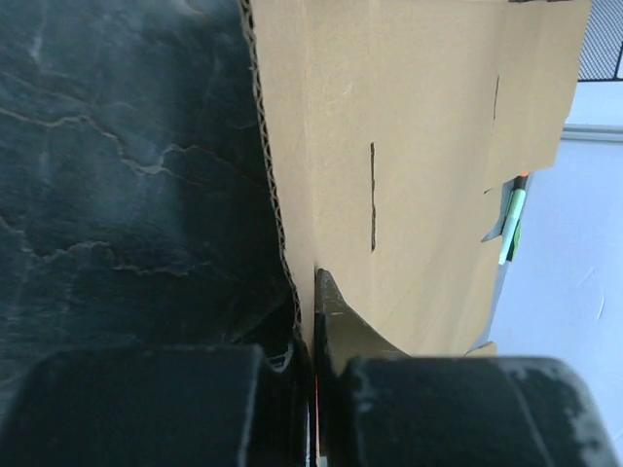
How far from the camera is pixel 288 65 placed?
0.397ft

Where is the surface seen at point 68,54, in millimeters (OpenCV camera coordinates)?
(-49, -36, 75)

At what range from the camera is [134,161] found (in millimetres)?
90

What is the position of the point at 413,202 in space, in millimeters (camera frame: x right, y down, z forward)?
(60, -20, 238)

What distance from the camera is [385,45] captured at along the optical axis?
6.65 inches

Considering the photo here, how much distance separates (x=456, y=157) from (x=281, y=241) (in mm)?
203

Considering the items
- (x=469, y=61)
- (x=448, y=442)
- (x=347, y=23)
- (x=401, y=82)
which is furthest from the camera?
(x=469, y=61)

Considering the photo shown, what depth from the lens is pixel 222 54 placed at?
105mm

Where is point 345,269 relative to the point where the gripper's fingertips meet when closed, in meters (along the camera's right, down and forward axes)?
(0.015, -0.002, 0.033)

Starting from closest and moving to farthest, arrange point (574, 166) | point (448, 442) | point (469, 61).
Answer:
point (448, 442) → point (469, 61) → point (574, 166)

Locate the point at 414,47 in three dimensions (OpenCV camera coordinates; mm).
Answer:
(49, -95, 192)

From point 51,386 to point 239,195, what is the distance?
9.2cm

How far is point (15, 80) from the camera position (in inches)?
2.71

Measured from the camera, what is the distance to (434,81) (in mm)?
222

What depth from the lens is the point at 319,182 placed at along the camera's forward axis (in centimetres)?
14.9

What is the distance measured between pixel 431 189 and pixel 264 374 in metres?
0.243

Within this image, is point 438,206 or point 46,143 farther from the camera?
point 438,206

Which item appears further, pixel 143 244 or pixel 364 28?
pixel 364 28

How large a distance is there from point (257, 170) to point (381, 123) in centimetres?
8.2

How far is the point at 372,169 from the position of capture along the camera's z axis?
18.4 cm

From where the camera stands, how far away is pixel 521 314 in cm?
73.3

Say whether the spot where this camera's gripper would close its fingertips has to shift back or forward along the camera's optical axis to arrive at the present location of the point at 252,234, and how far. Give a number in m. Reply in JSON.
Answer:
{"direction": "back", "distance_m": 0.020}

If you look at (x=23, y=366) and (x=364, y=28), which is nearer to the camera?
(x=23, y=366)

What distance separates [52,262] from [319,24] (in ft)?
0.358

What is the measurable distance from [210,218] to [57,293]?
0.142 ft

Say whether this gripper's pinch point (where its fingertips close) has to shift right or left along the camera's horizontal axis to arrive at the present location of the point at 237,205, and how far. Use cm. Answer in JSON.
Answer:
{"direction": "left", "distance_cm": 2.4}

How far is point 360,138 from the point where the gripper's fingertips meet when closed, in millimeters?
67
